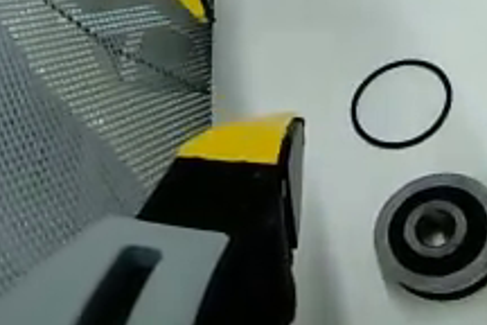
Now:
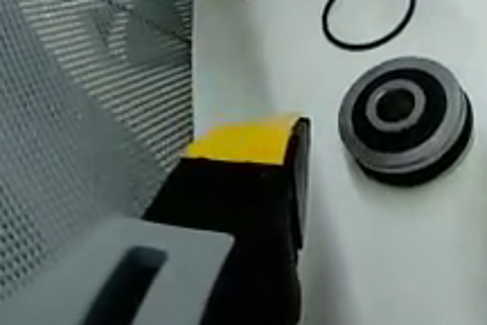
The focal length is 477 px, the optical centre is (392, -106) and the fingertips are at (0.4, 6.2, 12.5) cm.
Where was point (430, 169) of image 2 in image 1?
[469, 288]
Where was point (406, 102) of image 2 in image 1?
[447, 225]
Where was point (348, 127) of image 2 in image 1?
[383, 242]
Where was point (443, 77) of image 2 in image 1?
[483, 198]
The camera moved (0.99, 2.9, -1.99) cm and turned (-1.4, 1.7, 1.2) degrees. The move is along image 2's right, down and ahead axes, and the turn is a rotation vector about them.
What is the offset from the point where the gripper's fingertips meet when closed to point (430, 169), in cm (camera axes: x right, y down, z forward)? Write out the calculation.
In image 1: (469, 288)
Lens distortion: too large to triangulate
Depth ≈ 12.4 cm
Right of the camera ≈ 1.1 cm
Down from the camera ≈ 8.1 cm
Offset = (right, down, depth) - fingertips = (1.1, 8.1, 12.4) - (0.4, 6.2, 12.5) = (0.7, 1.9, -0.1) cm
If I closed now, would that point be between the fingertips? no
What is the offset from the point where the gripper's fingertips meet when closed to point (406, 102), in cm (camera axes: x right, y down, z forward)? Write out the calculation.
In image 1: (447, 225)
Lens distortion: too large to triangulate
Depth ≈ 13.7 cm
Right of the camera ≈ 0.5 cm
Down from the camera ≈ 6.4 cm
Offset = (right, down, depth) - fingertips = (0.5, 6.4, 13.7) - (0.4, 6.2, 12.5) = (0.1, 0.2, 1.2) cm
If I closed now, would that point be between the fingertips? maybe
